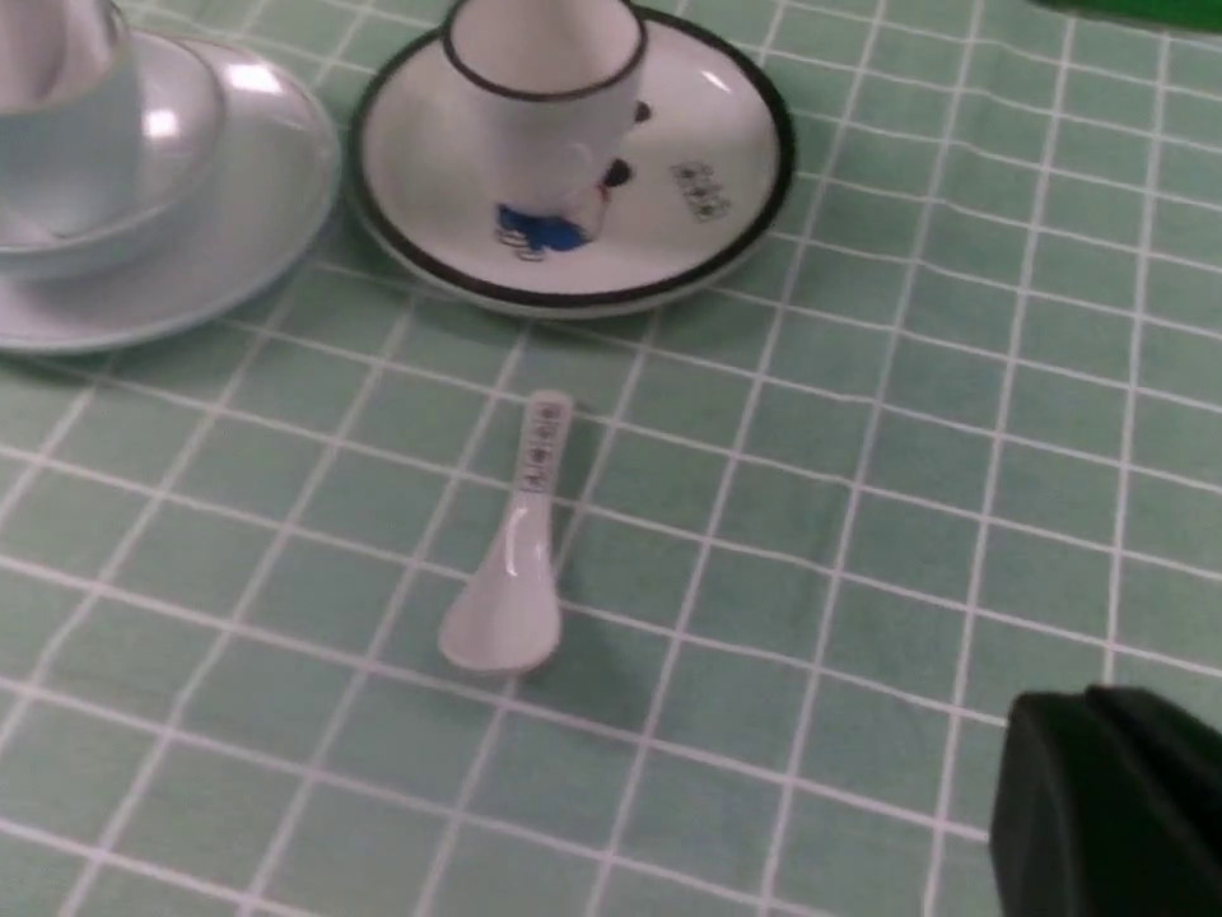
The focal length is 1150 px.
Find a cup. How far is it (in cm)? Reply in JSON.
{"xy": [546, 55], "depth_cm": 44.5}
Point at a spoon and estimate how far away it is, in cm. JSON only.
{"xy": [502, 625], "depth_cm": 36.7}
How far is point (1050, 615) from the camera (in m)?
0.401
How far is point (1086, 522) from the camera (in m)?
0.423
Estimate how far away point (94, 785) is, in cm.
35.1
